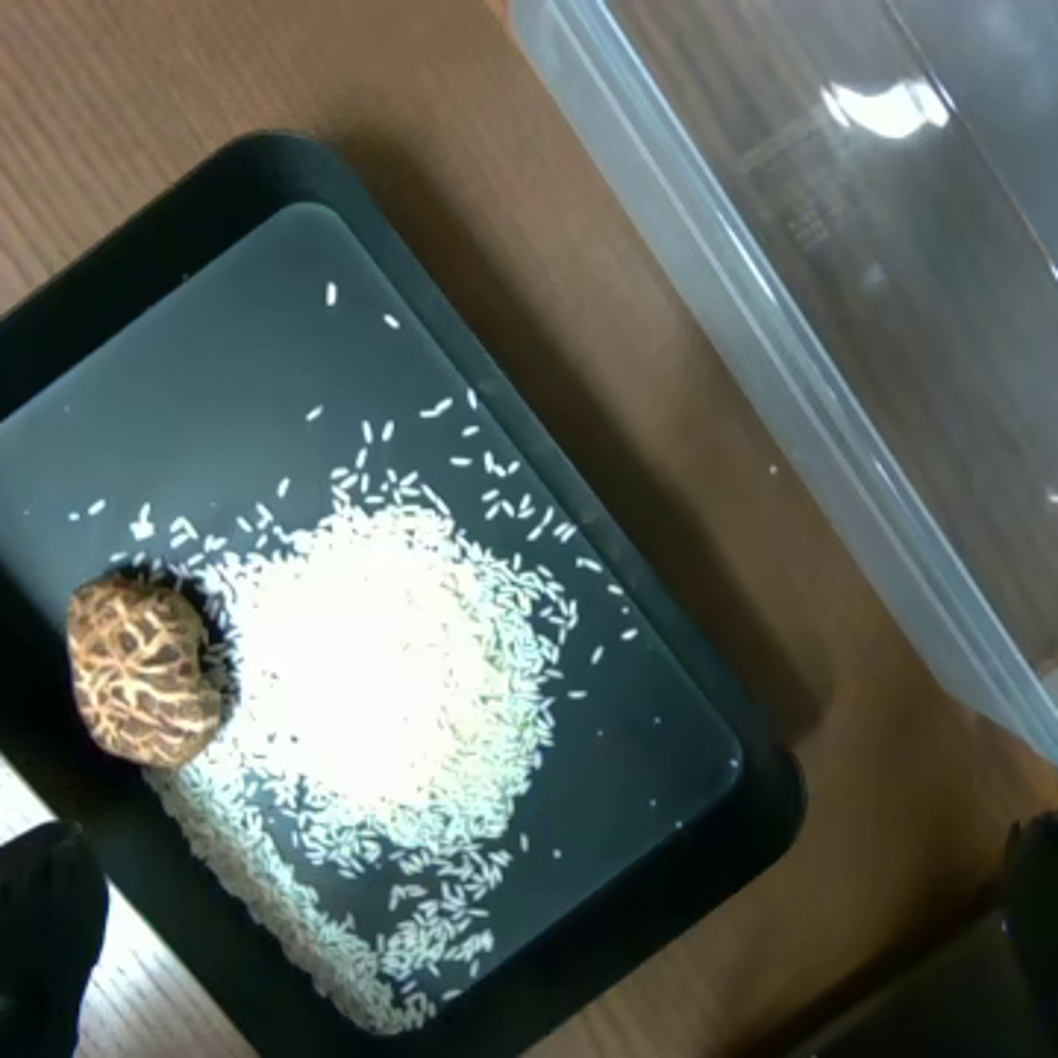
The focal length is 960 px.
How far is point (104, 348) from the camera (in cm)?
31.1
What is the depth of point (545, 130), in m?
0.32
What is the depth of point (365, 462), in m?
0.32
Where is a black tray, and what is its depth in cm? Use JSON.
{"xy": [24, 436], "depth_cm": 31.2}
